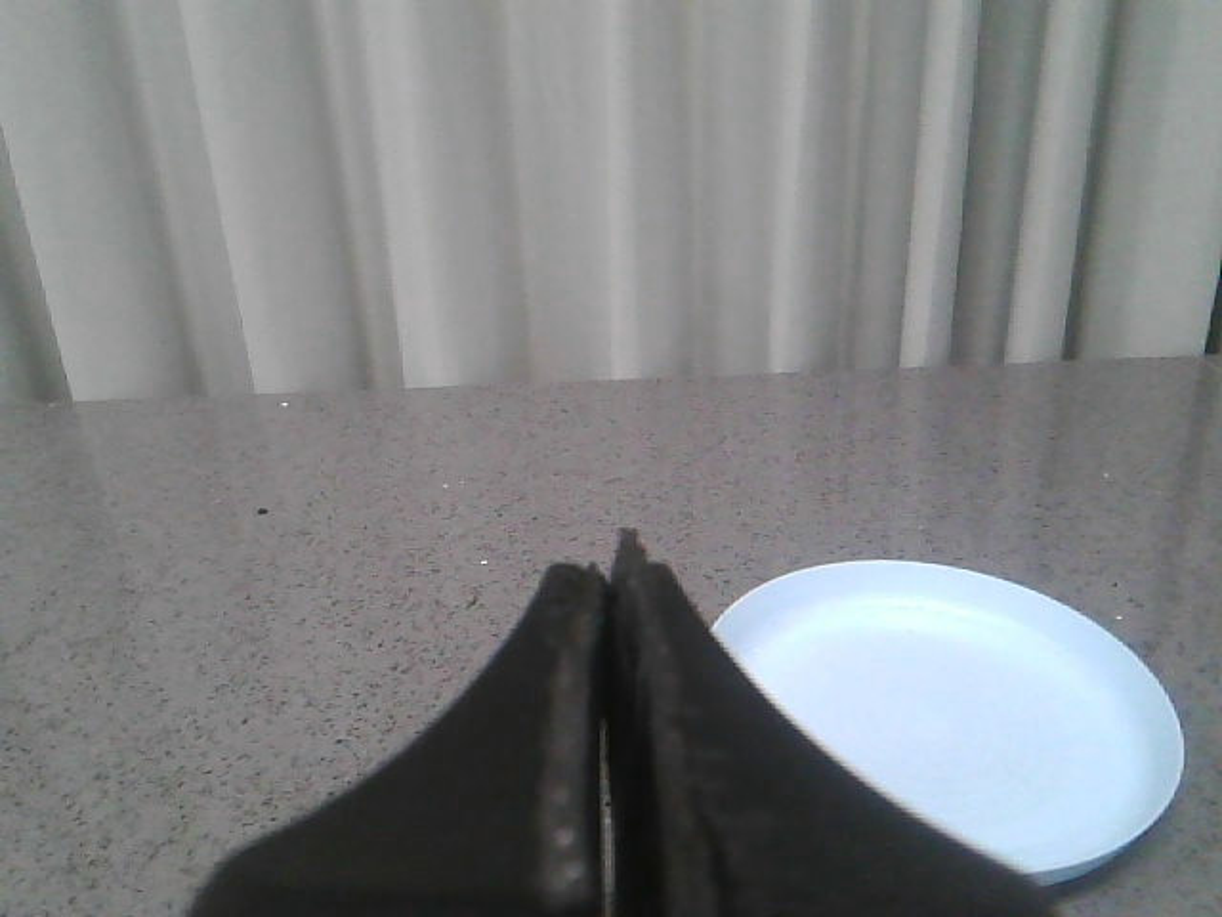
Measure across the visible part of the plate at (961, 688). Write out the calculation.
Physical size: about 17.9 cm
Opposite edges: (789, 575), (1154, 819)
Apparent size = sqrt((1154 - 789)^2 + (819 - 575)^2) = 439 px
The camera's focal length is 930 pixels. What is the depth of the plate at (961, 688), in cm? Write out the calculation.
Depth = focal length * physical size / apparent size = 930 * 17.9 / 439 = 37.9 cm
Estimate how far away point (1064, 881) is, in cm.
32.0
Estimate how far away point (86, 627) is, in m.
0.487
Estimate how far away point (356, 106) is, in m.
0.716
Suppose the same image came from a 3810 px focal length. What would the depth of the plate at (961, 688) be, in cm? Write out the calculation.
Depth = focal length * physical size / apparent size = 3810 * 17.9 / 439 = 155.4 cm
